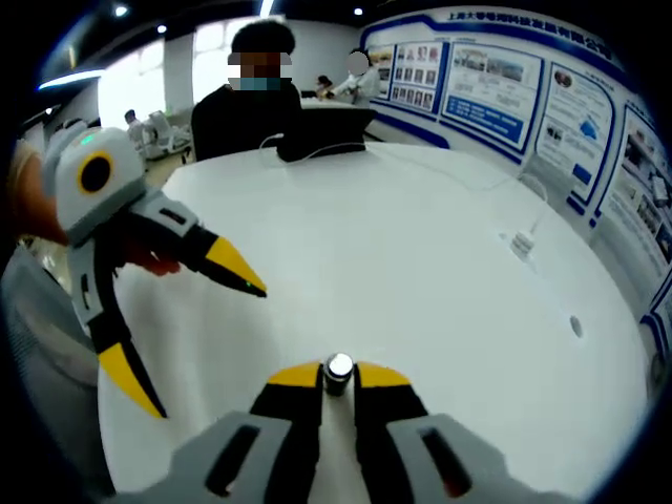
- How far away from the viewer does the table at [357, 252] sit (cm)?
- 24.9 centimetres
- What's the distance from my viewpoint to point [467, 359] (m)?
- 0.160 metres
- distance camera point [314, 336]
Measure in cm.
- 17.2 centimetres
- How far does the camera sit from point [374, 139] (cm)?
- 360.0 centimetres
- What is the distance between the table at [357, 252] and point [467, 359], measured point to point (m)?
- 0.163 metres
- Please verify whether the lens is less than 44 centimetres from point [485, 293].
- yes
